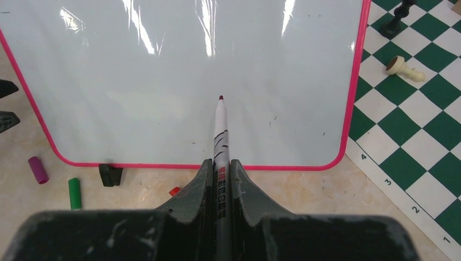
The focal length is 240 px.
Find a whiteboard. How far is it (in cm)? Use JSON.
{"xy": [127, 64], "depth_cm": 23.3}
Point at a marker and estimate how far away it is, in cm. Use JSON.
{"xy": [221, 160], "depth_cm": 12.9}
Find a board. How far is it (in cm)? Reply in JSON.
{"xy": [404, 146], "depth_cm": 27.8}
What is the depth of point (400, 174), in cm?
26.8
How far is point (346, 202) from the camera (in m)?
0.266
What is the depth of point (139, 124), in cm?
26.3
